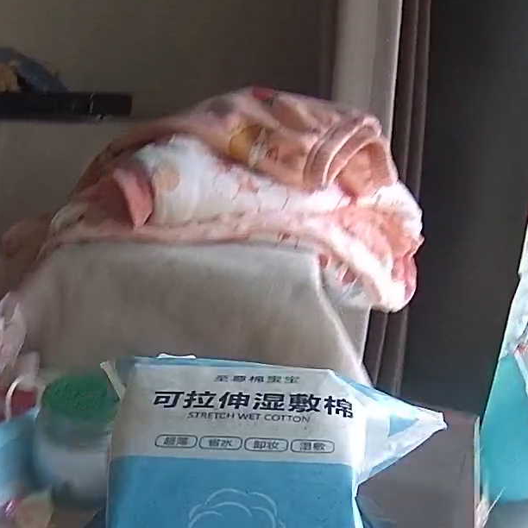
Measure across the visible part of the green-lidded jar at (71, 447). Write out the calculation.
Physical size ≈ 8.6 cm
Edge pixels: (64, 501), (83, 373)
Size in the image = √((83 - 64)² + (501 - 373)²) = 129 px
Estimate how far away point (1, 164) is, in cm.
113.8
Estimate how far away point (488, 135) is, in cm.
94.8
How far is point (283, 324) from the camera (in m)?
0.534
